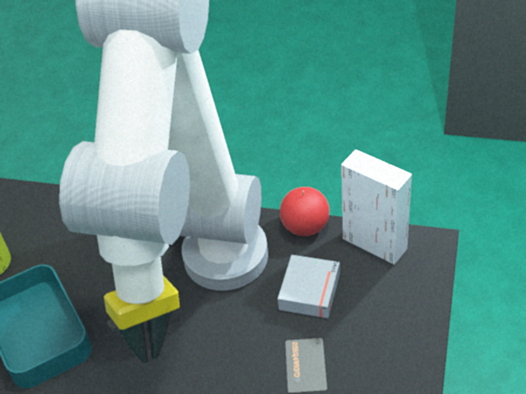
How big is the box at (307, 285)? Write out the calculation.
True size ~ 7.9 cm
Edges: (283, 281), (335, 290)
Size in pixels = sqrt((335 - 283)**2 + (290 - 281)**2) = 53 px
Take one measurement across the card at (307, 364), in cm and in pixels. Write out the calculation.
True size ~ 5.2 cm
Edges: (287, 366), (324, 364)
Size in pixels = sqrt((324 - 287)**2 + (366 - 364)**2) = 37 px
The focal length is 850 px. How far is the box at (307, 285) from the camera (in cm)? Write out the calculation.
Depth = focal length * true size / size in pixels = 850 * 7.9 / 53 = 126.7 cm
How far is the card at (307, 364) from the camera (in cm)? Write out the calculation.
Depth = focal length * true size / size in pixels = 850 * 5.2 / 37 = 119.5 cm
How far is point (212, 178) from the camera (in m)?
1.138
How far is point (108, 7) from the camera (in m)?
0.861
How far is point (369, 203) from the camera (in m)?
1.261
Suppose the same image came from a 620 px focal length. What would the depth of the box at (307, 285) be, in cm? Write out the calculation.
Depth = focal length * true size / size in pixels = 620 * 7.9 / 53 = 92.4 cm
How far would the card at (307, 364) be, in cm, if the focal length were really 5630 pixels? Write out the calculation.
Depth = focal length * true size / size in pixels = 5630 * 5.2 / 37 = 791.2 cm
